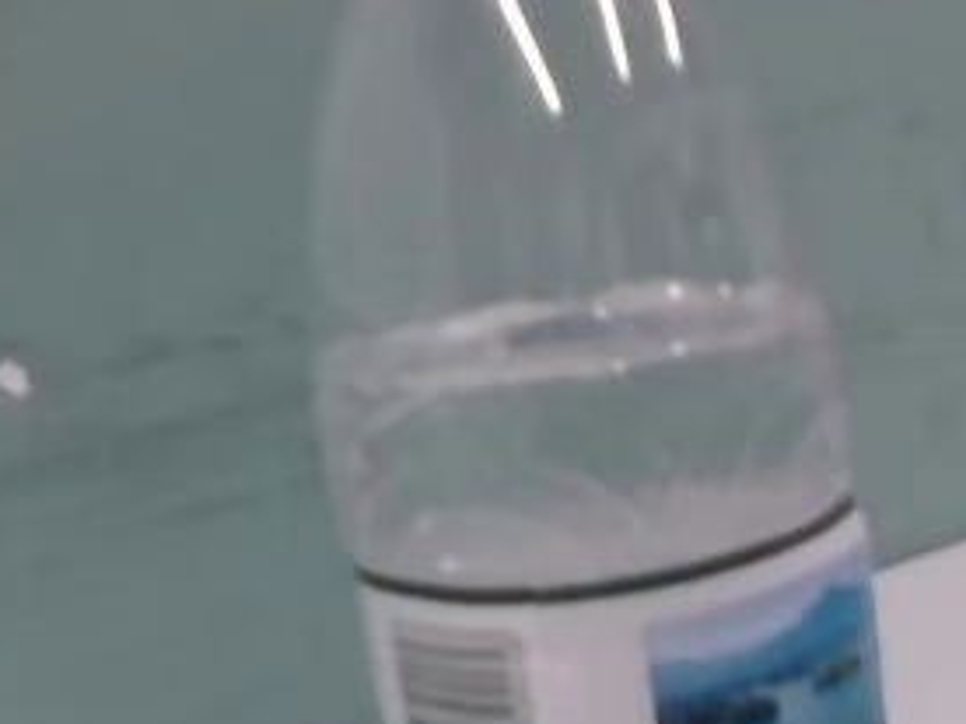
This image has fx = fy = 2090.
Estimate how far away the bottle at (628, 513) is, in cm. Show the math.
Actual size ≈ 6.0 cm
Endpoints: (358, 568), (848, 470)
Apparent size = √((848 − 358)² + (568 − 470)²) = 500 px
Depth = focal length × actual size ÷ apparent size = 2090 × 6.0 ÷ 500 = 25.1 cm
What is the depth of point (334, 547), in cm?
57.6
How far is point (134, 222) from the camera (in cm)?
53.3
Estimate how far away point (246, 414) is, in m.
0.558
